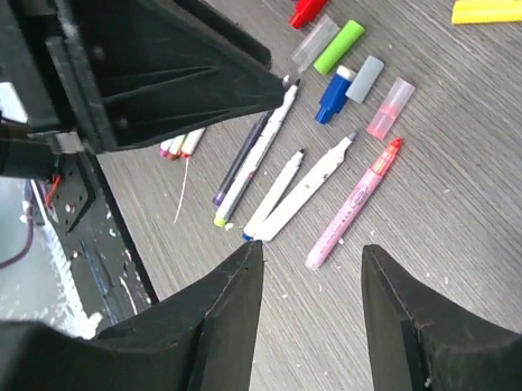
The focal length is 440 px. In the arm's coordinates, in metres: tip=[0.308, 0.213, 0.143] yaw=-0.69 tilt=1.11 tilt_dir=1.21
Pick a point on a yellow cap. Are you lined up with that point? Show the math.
Yellow cap: pixel (492, 10)
Spot straight below the gripper: (438, 255)
Offset right in the picture ≈ 0.042 m
Offset up in the picture ≈ 0.133 m
Picture right, in the arm's axes = (cos(yaw), sin(yaw)) = (cos(-0.69), sin(-0.69)) = (0.771, -0.637)
Picture up, in the arm's axes = (-sin(yaw), cos(yaw)) = (0.637, 0.771)
Move = offset right * picture right + offset up * picture up = 0.042 * (0.771, -0.637) + 0.133 * (0.637, 0.771) = (0.117, 0.076) m
New position = tip + move = (0.308, 0.213) + (0.117, 0.076) = (0.425, 0.289) m
Length of the move = sqrt(0.117^2 + 0.076^2) = 0.140 m
Lined up (within 0.02 m)? 0.140 >= 0.02, so no
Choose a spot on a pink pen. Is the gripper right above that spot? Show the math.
Pink pen: pixel (352, 207)
Spot straight below the gripper: (438, 255)
Offset right in the picture ≈ -0.052 m
Offset up in the picture ≈ 0.031 m
Picture right, in the arm's axes = (cos(yaw), sin(yaw)) = (cos(-0.69), sin(-0.69)) = (0.771, -0.637)
Picture up, in the arm's axes = (-sin(yaw), cos(yaw)) = (0.637, 0.771)
Move = offset right * picture right + offset up * picture up = -0.052 * (0.771, -0.637) + 0.031 * (0.637, 0.771) = (-0.020, 0.057) m
New position = tip + move = (0.308, 0.213) + (-0.020, 0.057) = (0.288, 0.270) m
Length of the move = sqrt((-0.020)^2 + 0.057^2) = 0.060 m
Lined up (within 0.02 m)? 0.060 >= 0.02, so no
